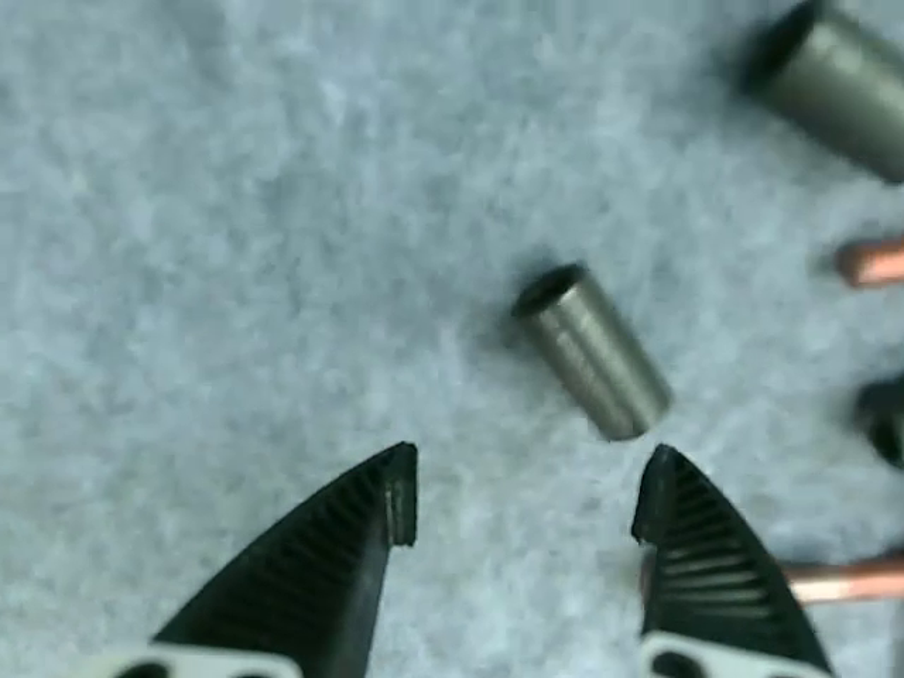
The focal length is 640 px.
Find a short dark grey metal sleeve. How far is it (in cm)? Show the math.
Pixel: (592, 355)
Edges: (538, 277), (650, 429)
Apparent size = √((650 - 538)² + (429 - 277)²) = 189 px
Actual size ≈ 3.8 cm
Distance from the camera = focal length · actual size / apparent size = 640 · 3.8 / 189 = 12.9 cm
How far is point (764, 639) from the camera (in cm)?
7.7
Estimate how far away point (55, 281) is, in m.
0.129
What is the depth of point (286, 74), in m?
0.116
